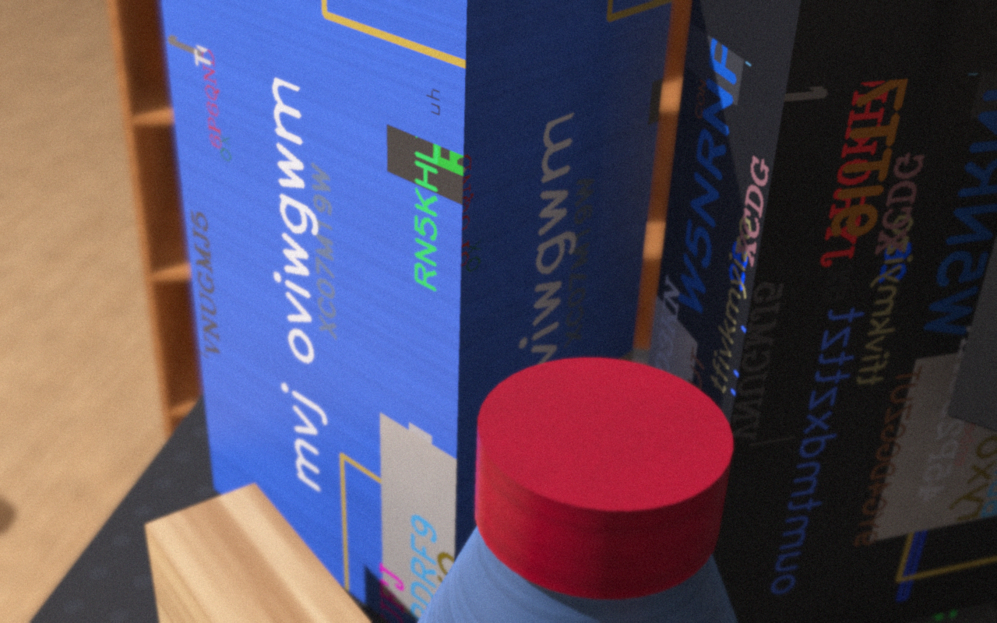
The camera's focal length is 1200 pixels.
Which of pixel [470, 522] or pixel [273, 469] is the shorter distance from the camera?
Pixel [470, 522]
What depth would a depth sensor at the camera report for pixel [565, 304]?
25.6 centimeters
Is pixel [942, 332] at less than 42 centimeters from the camera? Write 1 for yes and 0 for no.
1
how far away is pixel [40, 262] from the camera in this shot
228.8 centimeters
Quick one: depth of pixel [893, 441]?
25.9 centimeters
